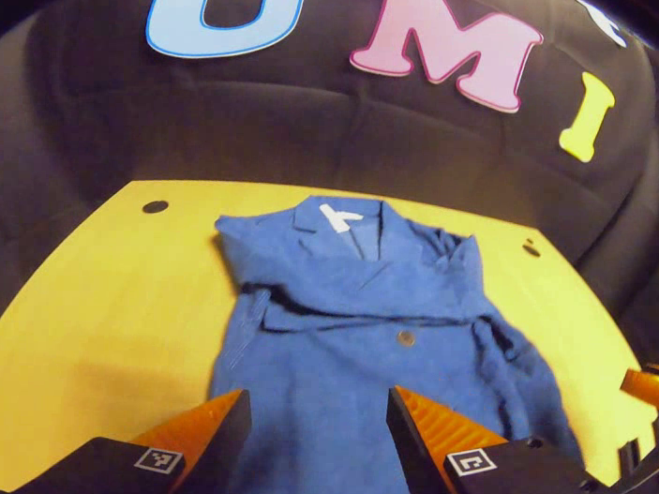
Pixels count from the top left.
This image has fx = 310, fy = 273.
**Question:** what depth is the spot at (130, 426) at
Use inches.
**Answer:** I'd say 6.6 in.

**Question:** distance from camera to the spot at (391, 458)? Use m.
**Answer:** Its depth is about 0.174 m.

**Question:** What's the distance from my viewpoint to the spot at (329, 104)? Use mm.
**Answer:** That's 461 mm.

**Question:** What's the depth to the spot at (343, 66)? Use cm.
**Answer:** I'd say 40.3 cm.

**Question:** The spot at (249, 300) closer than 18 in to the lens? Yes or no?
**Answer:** yes

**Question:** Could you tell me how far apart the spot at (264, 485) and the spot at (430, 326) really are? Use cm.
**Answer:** That's roughly 24.7 cm.

